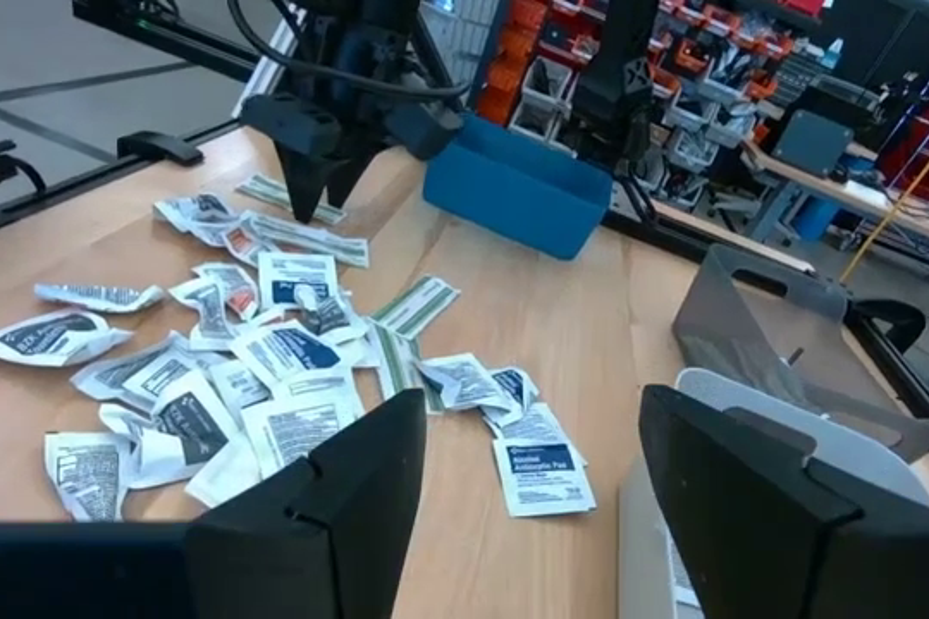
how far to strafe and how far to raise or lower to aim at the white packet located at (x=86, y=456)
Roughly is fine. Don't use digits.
left by eighteen centimetres, then down by nine centimetres
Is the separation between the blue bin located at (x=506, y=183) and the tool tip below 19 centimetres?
no
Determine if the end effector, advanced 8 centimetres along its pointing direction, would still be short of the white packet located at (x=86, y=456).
yes
